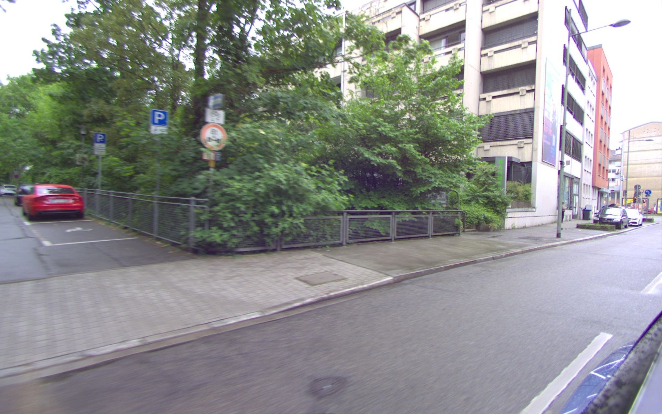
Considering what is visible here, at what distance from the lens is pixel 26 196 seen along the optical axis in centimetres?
1441

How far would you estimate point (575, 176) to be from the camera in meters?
30.6

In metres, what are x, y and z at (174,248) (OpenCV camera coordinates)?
(-3.68, 1.06, 8.32)

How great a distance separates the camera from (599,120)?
38.5m

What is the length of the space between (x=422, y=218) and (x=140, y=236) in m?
10.8

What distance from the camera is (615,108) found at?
4681 centimetres

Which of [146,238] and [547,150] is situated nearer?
[146,238]

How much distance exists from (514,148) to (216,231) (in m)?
22.4

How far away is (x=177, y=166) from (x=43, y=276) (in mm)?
5733

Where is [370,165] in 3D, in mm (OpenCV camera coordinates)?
(1747, -1453, 13587)

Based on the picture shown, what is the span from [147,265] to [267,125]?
4268mm

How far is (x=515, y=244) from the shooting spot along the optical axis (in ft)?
38.4

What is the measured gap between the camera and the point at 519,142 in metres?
23.2

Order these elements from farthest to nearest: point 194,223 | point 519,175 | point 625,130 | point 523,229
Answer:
point 625,130
point 519,175
point 523,229
point 194,223

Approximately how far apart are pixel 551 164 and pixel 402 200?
678 inches

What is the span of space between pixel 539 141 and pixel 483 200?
842 cm

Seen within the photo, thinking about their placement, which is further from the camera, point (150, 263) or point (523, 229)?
point (523, 229)

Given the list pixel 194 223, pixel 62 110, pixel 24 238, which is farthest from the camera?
pixel 62 110

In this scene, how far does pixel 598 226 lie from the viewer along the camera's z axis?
21.9m

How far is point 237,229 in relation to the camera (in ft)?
25.2

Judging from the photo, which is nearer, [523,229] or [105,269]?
[105,269]

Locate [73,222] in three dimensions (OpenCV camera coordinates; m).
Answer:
(-9.79, 0.72, 13.22)

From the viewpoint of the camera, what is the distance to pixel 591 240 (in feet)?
50.7
